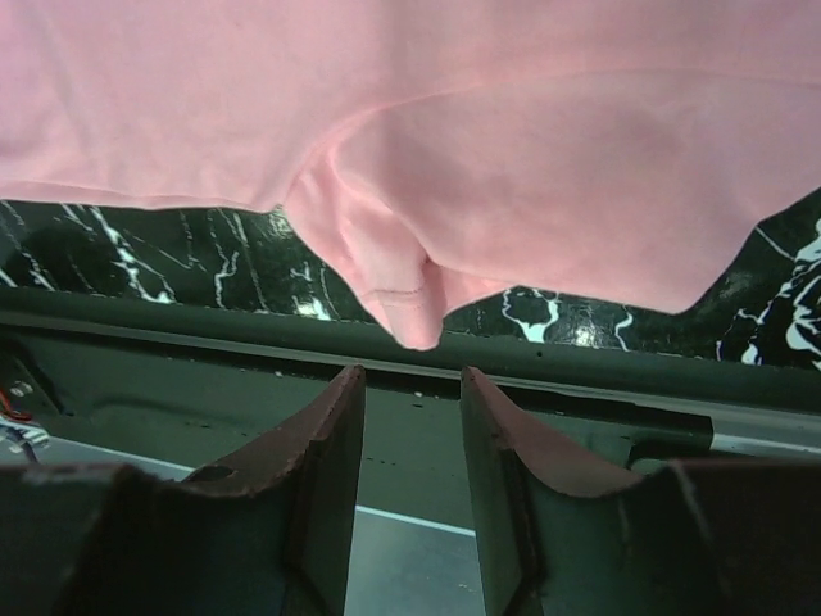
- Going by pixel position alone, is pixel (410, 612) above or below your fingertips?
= below
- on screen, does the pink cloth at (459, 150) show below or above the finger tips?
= above
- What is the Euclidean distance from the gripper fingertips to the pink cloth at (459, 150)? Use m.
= 0.087
